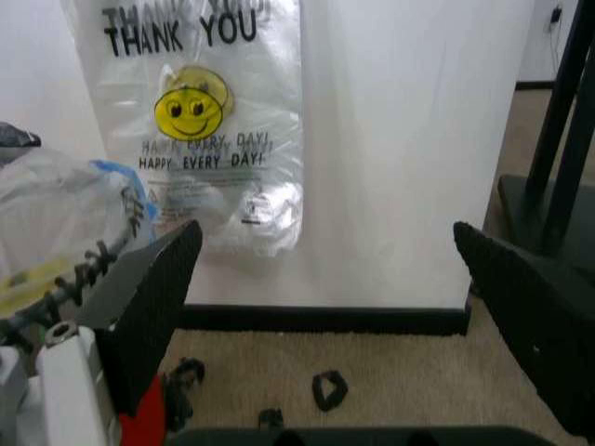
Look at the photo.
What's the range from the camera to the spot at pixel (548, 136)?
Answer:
828 mm
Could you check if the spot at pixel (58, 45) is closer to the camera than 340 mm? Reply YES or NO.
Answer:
NO
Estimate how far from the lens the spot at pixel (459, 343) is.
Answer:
625 mm
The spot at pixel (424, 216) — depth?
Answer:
547 mm
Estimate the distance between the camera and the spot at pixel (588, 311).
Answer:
71 mm
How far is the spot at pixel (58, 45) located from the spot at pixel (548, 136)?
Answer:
1140 mm
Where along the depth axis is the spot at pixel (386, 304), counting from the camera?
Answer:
623 mm
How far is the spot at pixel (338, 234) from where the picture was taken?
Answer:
566 mm
